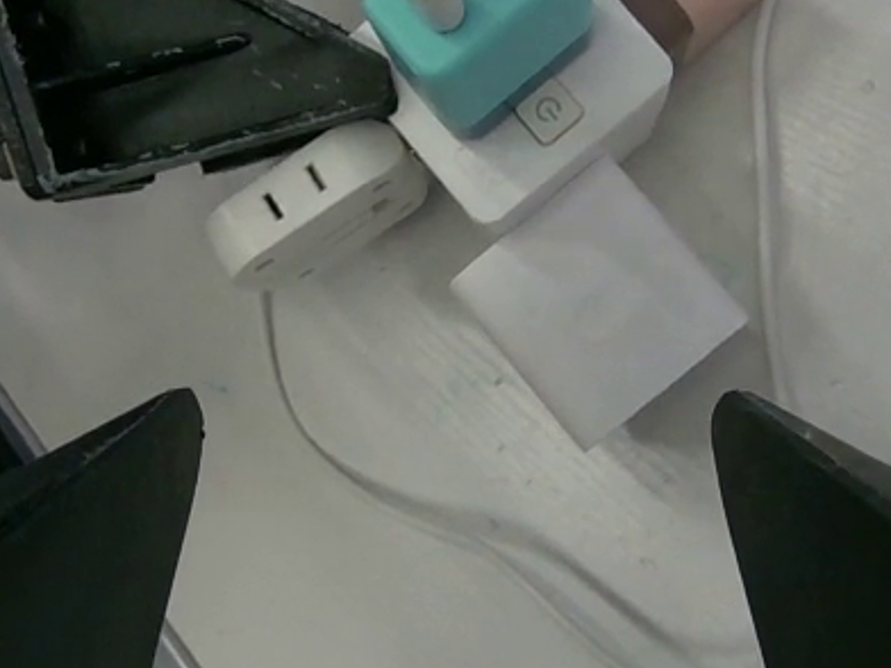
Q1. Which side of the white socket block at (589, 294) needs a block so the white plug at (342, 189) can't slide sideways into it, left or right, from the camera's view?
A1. Left.

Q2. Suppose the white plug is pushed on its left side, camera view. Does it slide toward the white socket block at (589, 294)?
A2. Yes.

